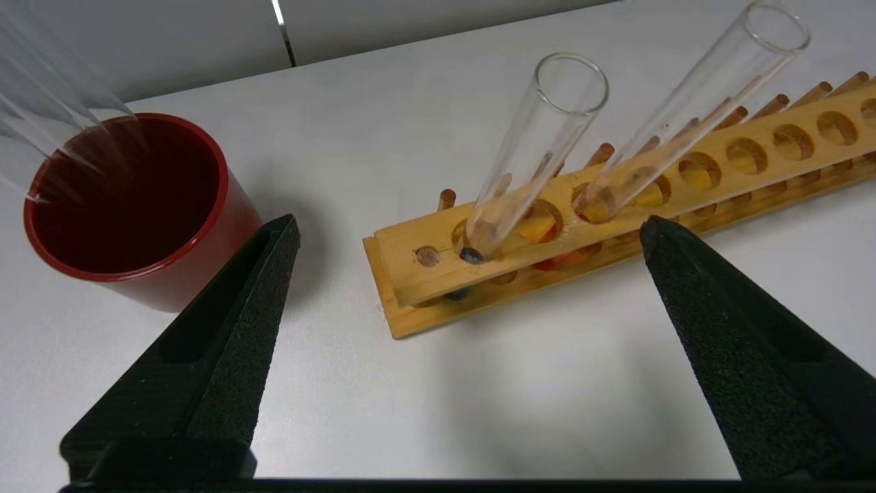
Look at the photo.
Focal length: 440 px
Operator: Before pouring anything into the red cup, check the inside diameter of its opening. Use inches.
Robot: 2.9
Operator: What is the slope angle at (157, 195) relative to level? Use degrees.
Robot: 79
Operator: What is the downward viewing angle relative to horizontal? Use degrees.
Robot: 68
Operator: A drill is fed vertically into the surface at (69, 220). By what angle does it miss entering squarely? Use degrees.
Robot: 81
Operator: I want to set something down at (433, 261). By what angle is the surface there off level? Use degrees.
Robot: 2
